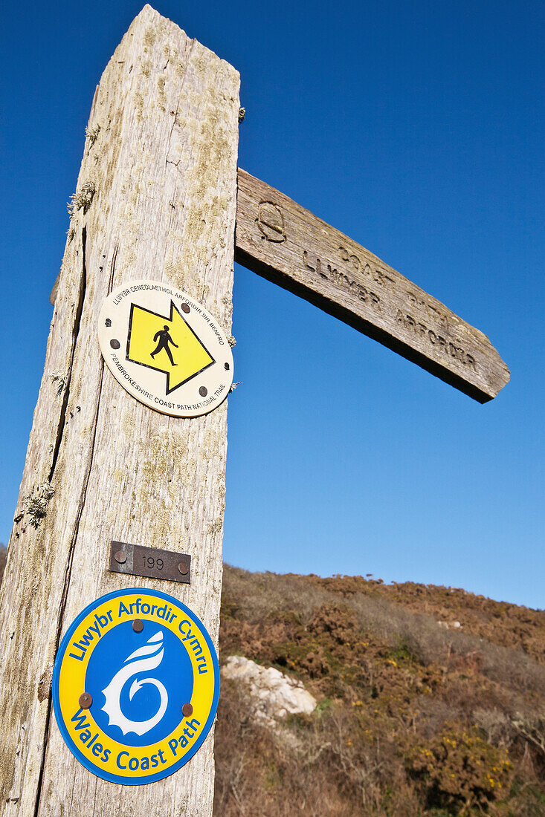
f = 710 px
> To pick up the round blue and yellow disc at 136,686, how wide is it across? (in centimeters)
9.8 centimeters
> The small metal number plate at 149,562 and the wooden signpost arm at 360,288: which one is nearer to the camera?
Looks like the small metal number plate.
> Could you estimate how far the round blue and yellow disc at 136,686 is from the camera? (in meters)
About 0.355 meters from the camera.
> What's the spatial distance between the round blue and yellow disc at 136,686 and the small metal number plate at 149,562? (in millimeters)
approx 62 millimeters
